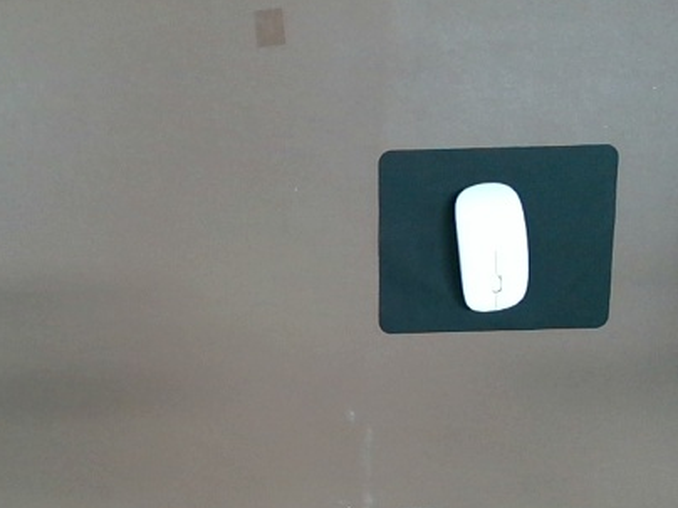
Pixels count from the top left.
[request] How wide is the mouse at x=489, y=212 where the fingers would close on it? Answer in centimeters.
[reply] About 5.9 centimeters.
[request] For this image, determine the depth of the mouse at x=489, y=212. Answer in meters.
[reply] About 0.553 meters.
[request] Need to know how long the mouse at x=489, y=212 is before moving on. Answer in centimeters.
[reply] About 11.0 centimeters.
